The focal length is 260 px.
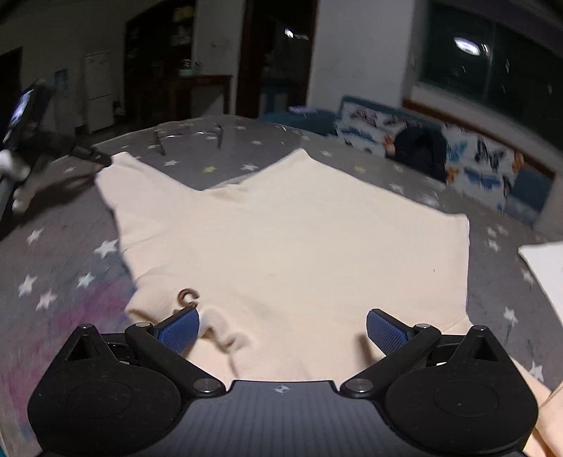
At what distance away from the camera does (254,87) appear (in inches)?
93.95

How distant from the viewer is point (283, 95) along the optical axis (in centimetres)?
311.7

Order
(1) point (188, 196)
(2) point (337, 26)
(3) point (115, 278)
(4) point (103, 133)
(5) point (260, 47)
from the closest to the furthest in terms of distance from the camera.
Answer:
(3) point (115, 278) → (1) point (188, 196) → (2) point (337, 26) → (5) point (260, 47) → (4) point (103, 133)

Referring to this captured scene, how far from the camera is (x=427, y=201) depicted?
35.0cm

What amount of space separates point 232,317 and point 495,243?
0.36m

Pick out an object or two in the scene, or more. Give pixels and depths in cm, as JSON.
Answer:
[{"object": "cream shirt", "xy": [299, 239], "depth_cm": 23.9}]

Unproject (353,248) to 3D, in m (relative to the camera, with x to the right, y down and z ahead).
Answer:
(0.064, 0.001, 0.236)

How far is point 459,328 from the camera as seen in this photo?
6.06 inches

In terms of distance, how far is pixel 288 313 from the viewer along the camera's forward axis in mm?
174

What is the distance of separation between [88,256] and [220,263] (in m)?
0.13

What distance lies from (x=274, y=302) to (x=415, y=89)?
8.149 ft

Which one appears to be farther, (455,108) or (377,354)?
(455,108)

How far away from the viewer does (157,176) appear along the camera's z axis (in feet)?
1.01

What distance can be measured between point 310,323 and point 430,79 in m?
2.64

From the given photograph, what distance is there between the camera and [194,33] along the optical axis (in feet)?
7.10

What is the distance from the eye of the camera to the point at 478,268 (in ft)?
0.76

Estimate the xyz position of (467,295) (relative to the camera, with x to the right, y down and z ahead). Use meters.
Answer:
(0.171, 0.045, 0.197)

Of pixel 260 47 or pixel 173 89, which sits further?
pixel 260 47
